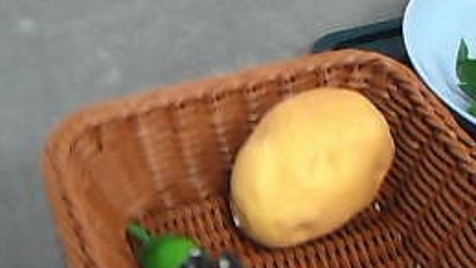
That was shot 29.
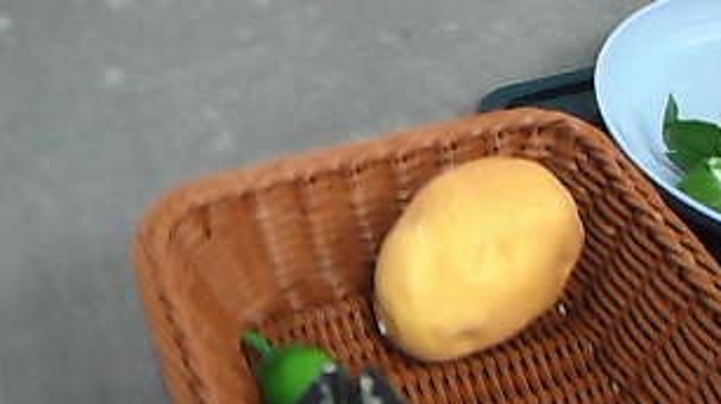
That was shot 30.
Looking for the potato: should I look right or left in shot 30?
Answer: Right.
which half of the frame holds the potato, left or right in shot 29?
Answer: Right.
